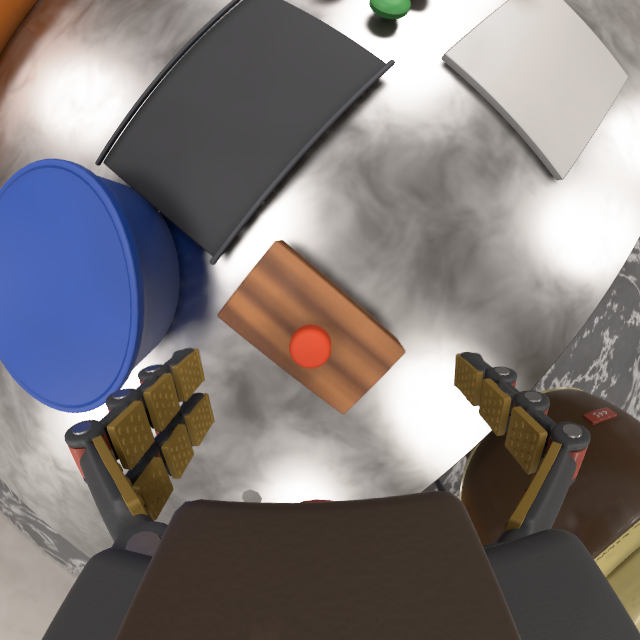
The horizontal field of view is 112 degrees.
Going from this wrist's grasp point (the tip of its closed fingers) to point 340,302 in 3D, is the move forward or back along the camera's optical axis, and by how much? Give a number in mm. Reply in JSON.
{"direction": "forward", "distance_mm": 72}

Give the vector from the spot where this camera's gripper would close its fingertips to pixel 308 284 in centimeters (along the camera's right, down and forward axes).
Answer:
(-1.3, -5.6, 6.9)

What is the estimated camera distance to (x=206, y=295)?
0.906 feet

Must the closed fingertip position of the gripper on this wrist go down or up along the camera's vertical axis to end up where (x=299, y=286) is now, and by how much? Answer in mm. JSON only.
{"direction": "up", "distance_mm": 55}

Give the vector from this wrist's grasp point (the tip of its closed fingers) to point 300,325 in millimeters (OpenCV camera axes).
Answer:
(-20, -27, 76)

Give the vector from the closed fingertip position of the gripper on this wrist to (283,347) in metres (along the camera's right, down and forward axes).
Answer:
(-0.033, -0.010, 0.081)

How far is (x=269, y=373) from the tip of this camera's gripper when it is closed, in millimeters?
139

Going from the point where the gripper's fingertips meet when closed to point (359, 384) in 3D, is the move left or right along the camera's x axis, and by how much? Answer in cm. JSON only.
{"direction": "right", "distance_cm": 2.6}

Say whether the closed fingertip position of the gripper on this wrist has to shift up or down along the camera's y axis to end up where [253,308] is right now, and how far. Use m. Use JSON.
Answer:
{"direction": "up", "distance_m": 0.039}

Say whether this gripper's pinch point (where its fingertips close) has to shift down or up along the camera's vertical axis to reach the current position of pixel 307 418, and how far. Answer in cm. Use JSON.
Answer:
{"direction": "down", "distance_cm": 6.4}

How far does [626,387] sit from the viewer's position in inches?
51.74

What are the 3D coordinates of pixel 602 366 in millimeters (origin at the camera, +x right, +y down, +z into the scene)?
(1501, 247, 1278)

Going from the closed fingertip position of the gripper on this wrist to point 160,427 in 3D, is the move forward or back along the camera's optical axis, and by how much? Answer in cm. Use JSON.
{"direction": "back", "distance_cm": 5.0}

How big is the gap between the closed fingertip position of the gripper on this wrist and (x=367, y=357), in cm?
8.8

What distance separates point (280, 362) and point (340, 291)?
71 millimetres

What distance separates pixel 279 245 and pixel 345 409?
13.9 centimetres

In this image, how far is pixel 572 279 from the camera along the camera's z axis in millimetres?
266

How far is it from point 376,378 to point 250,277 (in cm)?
12.4

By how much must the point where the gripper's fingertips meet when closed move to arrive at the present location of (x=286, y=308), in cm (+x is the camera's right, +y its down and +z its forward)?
(-3.0, -3.9, 7.3)

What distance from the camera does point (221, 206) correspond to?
0.798 feet
